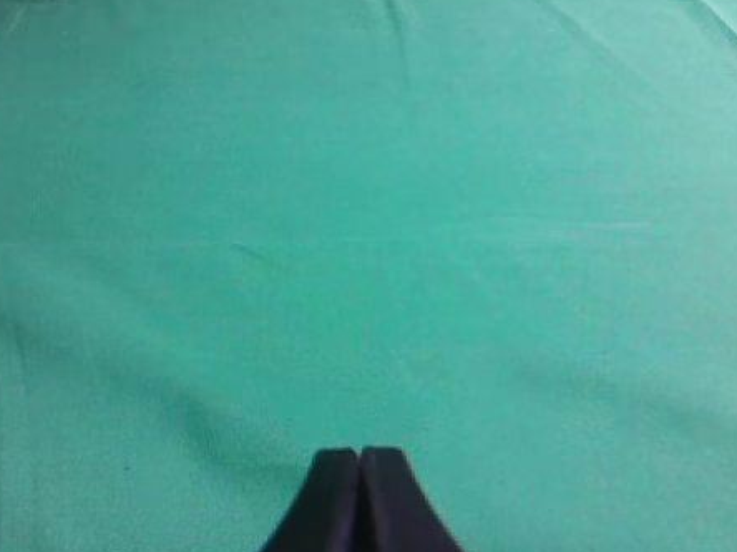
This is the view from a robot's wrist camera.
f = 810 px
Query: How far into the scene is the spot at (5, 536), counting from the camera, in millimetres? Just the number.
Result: 271
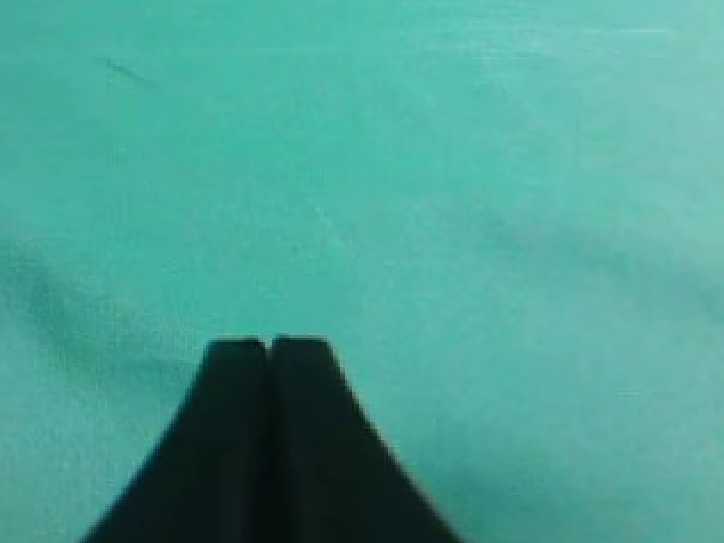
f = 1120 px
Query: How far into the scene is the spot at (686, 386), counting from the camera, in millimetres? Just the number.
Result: 287
